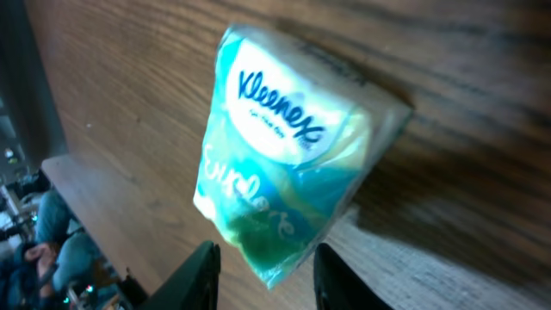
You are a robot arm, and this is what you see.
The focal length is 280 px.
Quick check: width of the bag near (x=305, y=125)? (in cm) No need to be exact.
5

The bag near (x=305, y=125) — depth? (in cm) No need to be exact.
7

